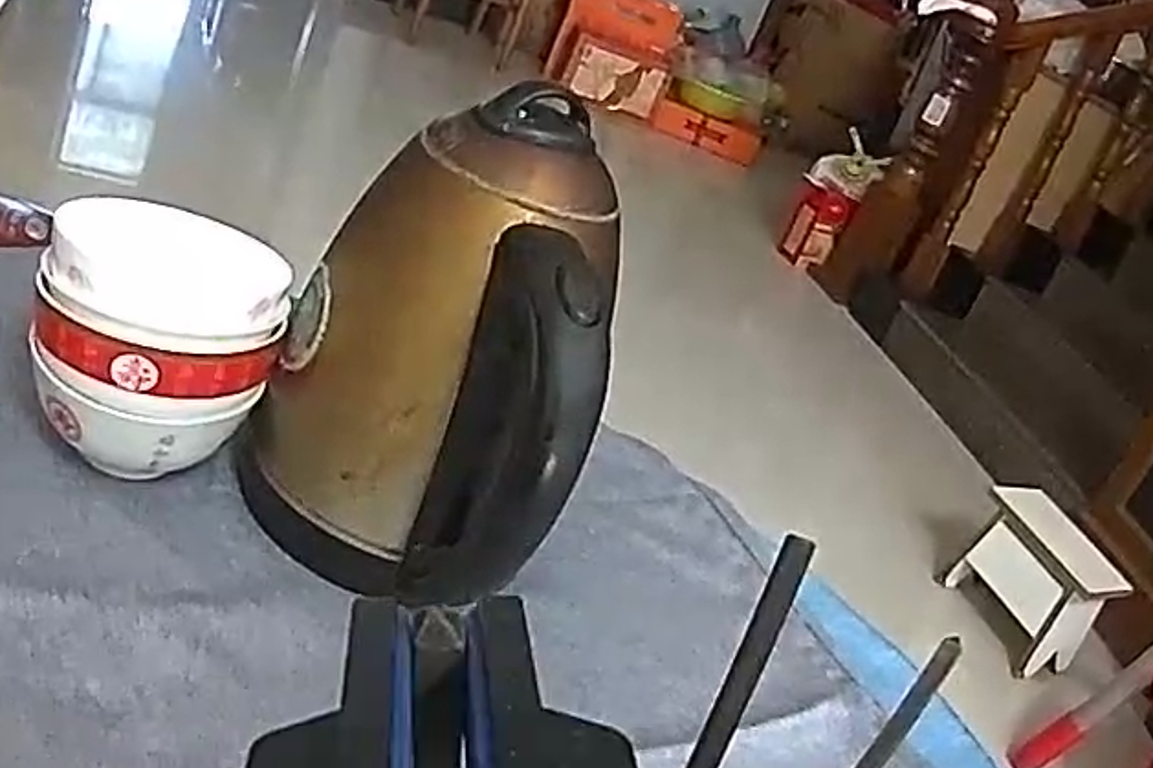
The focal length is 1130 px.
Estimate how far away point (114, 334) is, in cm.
45.8
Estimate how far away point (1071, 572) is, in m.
1.691
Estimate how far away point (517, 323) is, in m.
0.426
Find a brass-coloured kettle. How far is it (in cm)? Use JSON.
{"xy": [415, 444], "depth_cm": 47.6}
